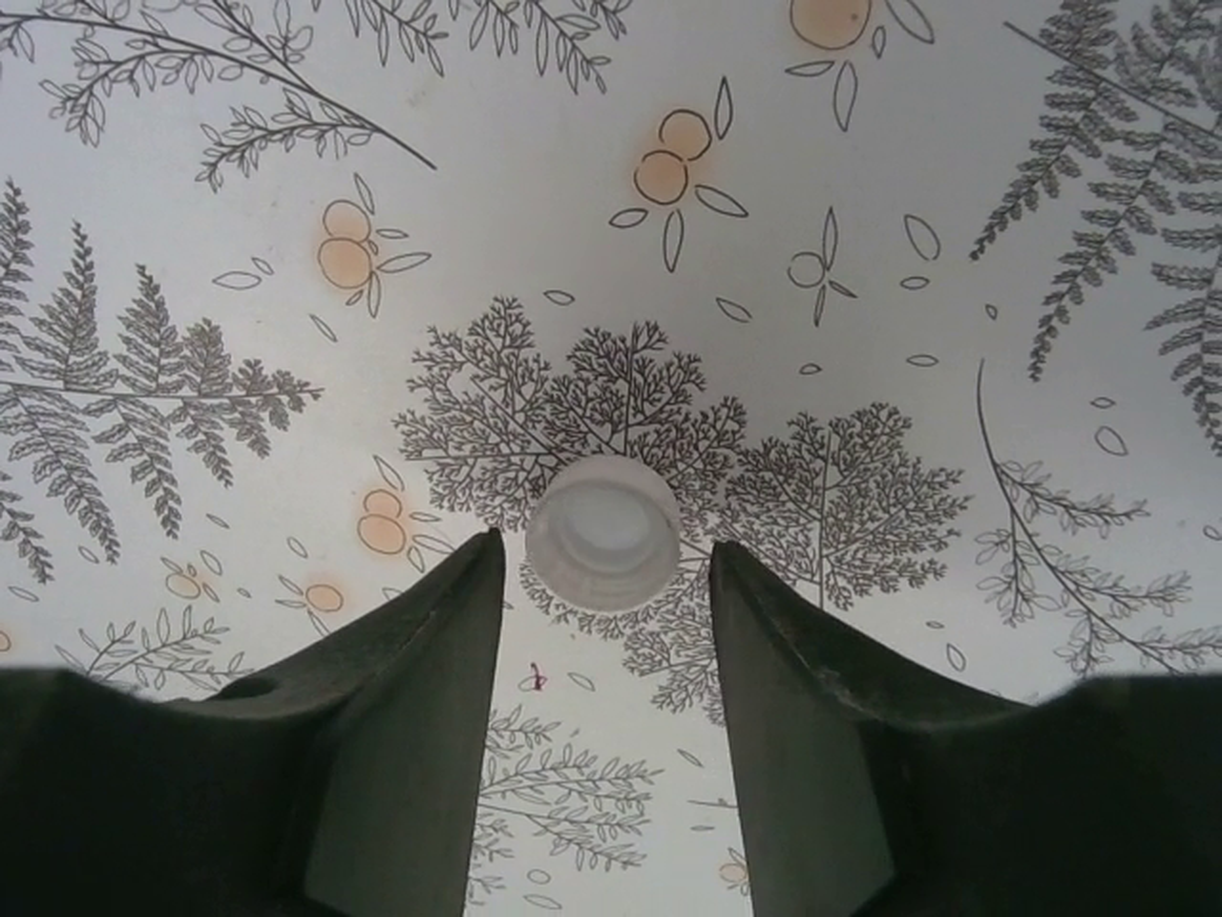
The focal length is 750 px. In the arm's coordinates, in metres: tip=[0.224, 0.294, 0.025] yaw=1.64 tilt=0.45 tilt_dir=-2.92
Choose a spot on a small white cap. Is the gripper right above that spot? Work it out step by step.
Small white cap: at (604, 524)
Going straight down, the gripper lands at: (610, 523)
Gap right in the picture: about -0.002 m
Gap up in the picture: about 0.000 m
Picture right, in the arm's axes = (cos(yaw), sin(yaw)) = (cos(1.64), sin(1.64)) = (-0.069, 0.998)
Picture up, in the arm's axes = (-sin(yaw), cos(yaw)) = (-0.998, -0.069)
Move = gap right * picture right + gap up * picture up = -0.002 * (-0.069, 0.998) + 0.000 * (-0.998, -0.069) = (0.000, -0.002) m
New position = tip + move = (0.224, 0.294) + (0.000, -0.002) = (0.224, 0.292) m
Distance to move = sqrt(0.000^2 + (-0.002)^2) = 0.002 m
Lined up (within 0.02 m)? 0.002 < 0.02, so yes
